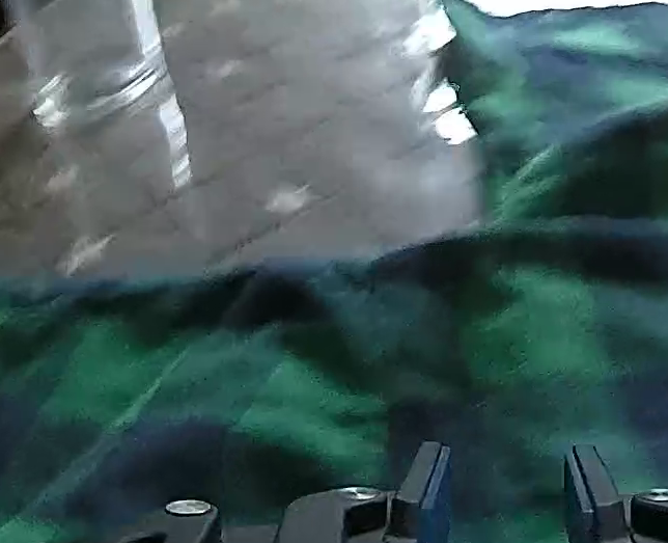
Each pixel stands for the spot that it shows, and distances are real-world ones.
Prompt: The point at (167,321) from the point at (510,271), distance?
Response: 0.11 metres

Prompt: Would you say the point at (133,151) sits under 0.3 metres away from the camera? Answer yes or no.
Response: No

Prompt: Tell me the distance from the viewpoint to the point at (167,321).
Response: 0.26 metres

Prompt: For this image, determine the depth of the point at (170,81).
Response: 0.44 metres

